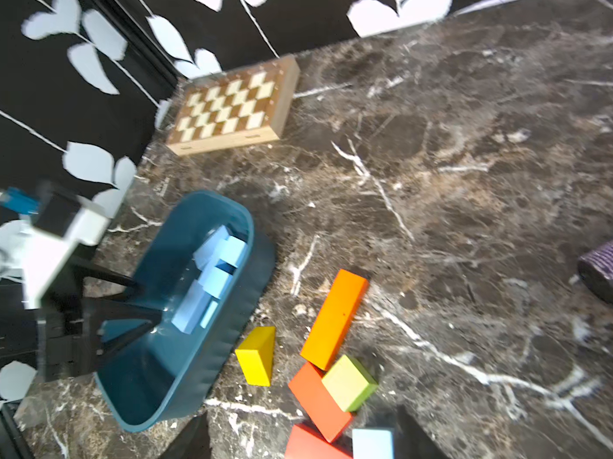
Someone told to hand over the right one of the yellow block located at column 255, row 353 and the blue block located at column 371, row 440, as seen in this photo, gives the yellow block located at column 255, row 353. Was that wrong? yes
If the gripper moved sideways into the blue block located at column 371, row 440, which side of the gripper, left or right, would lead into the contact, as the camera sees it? right
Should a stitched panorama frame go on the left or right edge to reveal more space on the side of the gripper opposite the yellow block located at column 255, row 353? right
